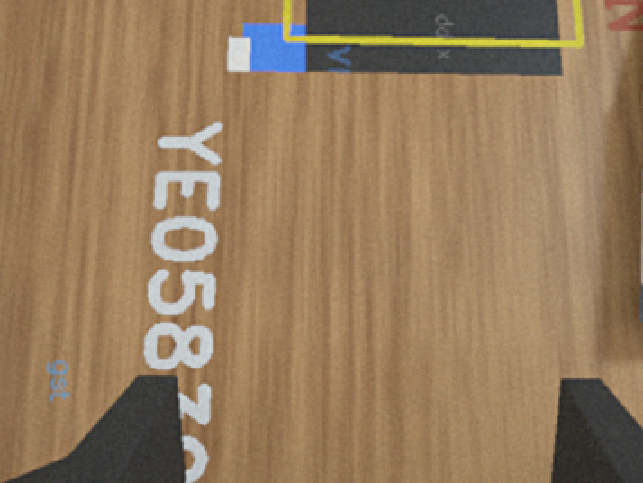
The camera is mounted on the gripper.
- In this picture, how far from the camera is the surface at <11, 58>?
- 204 millimetres
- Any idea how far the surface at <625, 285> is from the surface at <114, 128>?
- 156 millimetres
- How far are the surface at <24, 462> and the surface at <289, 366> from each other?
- 72 millimetres
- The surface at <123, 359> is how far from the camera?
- 183 millimetres
